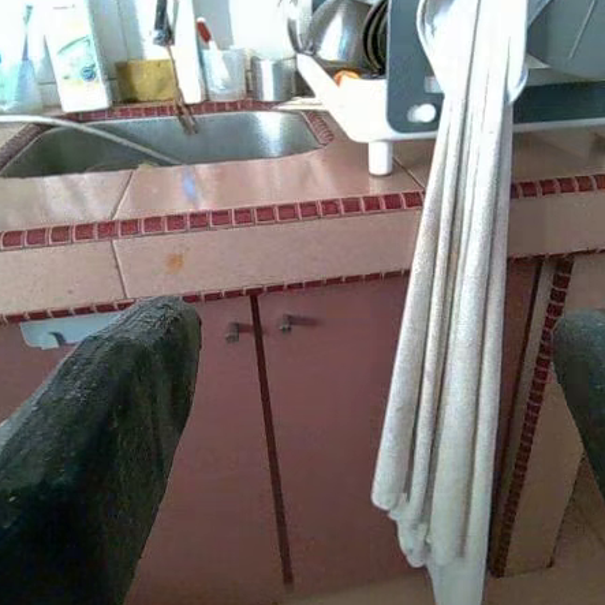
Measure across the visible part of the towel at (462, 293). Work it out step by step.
Actual span ≈ 8.9 cm
Endpoints: (408, 290), (503, 297)
Apparent span = √((503 − 408)² + (297 − 290)²) = 95 px
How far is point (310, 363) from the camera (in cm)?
65.7
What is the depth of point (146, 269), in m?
0.504
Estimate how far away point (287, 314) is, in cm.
61.8
